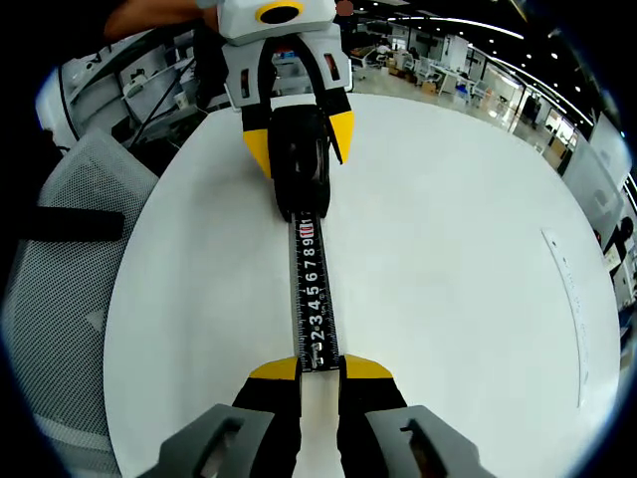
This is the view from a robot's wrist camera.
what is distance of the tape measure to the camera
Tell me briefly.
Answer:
It's about 130mm away.
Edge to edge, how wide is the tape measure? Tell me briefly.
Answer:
Approximately 22mm.
